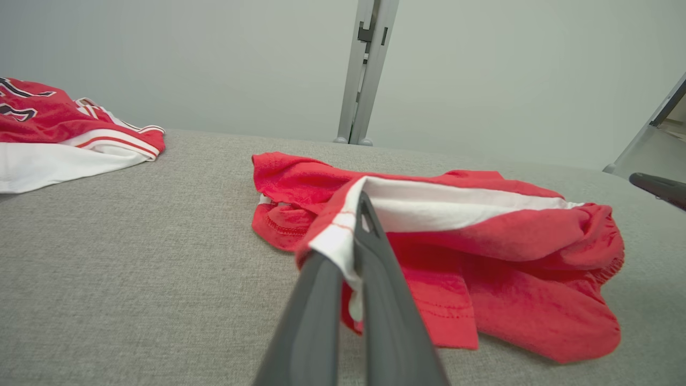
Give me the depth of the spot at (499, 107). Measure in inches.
approx. 27.4 inches
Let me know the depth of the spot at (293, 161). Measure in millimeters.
approx. 226 millimeters
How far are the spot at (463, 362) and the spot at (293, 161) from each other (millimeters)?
approx. 188 millimeters
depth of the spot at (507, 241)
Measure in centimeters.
approx. 12.9 centimeters
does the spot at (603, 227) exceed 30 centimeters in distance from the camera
no
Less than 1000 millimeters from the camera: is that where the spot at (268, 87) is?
yes
